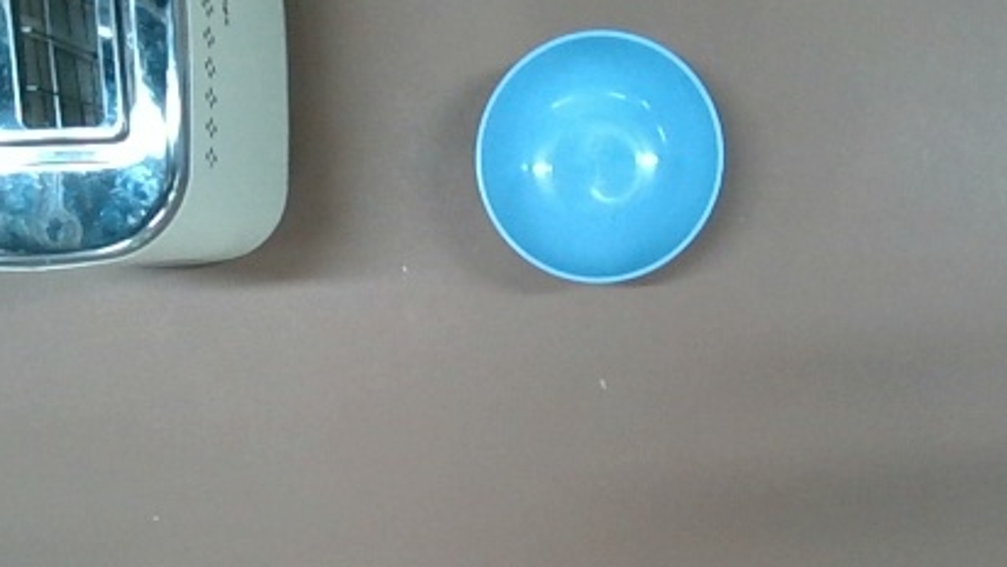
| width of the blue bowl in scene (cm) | 13.7 |
